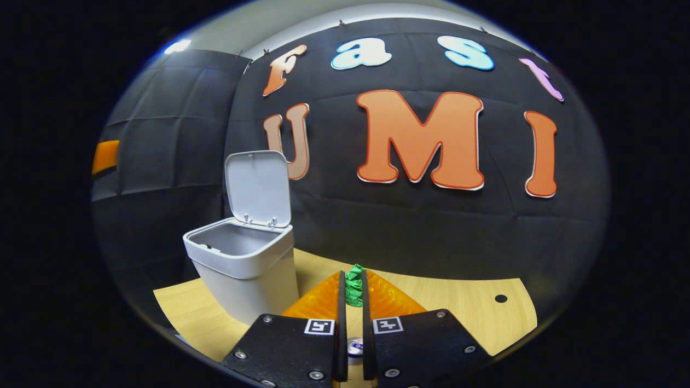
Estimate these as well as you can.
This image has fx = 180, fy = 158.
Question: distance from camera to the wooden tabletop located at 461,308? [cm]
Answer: The wooden tabletop located at 461,308 sits about 31.9 cm away.

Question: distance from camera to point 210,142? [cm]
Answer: Point 210,142 sits about 64.3 cm away.

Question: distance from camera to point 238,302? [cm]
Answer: Point 238,302 sits about 22.9 cm away.

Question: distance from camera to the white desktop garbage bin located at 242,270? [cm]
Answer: The white desktop garbage bin located at 242,270 sits about 21.1 cm away.

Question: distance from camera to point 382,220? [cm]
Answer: Point 382,220 sits about 51.9 cm away.

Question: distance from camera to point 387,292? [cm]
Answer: Point 387,292 sits about 9.9 cm away.

